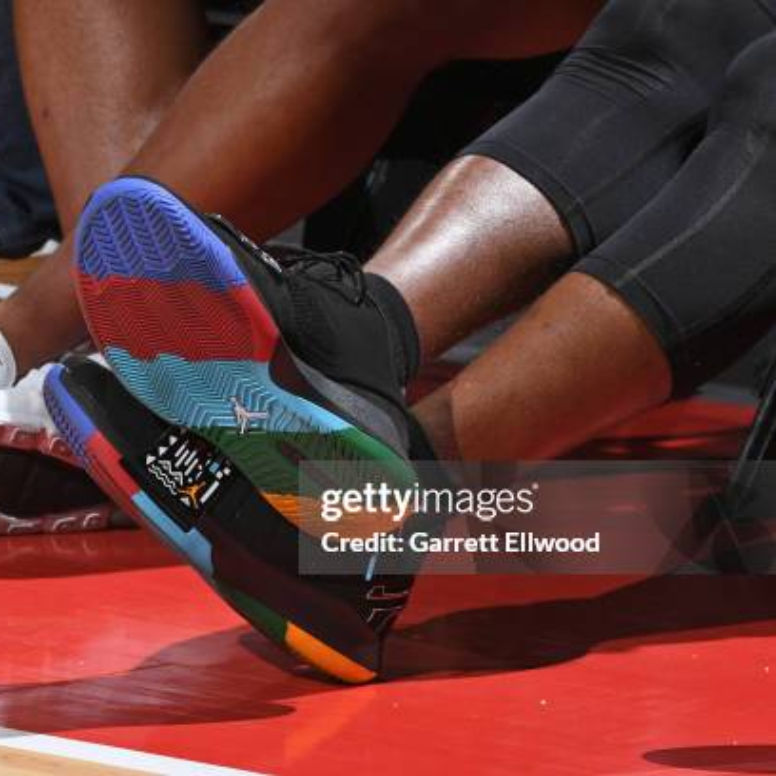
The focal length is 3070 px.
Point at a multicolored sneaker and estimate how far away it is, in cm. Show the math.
Pixel: (223, 527)
Opposite edges: (48, 375), (383, 664)
Size in pixels = √((383 − 48)² + (664 − 375)²) = 442 px
Physical size ≈ 27.1 cm
Depth = focal length × physical size ÷ size in pixels = 3070 × 27.1 ÷ 442 = 188.2 cm
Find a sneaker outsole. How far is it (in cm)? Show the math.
Pixel: (185, 537)
Opposite edges: (44, 396), (364, 681)
Size in pixels = √((364 − 44)² + (681 − 396)²) = 429 px
Physical size ≈ 26.4 cm
Depth = focal length × physical size ÷ size in pixels = 3070 × 26.4 ÷ 429 = 188.9 cm
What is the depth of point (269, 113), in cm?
211.8
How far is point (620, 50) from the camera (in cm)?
204.9
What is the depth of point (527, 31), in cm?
217.7
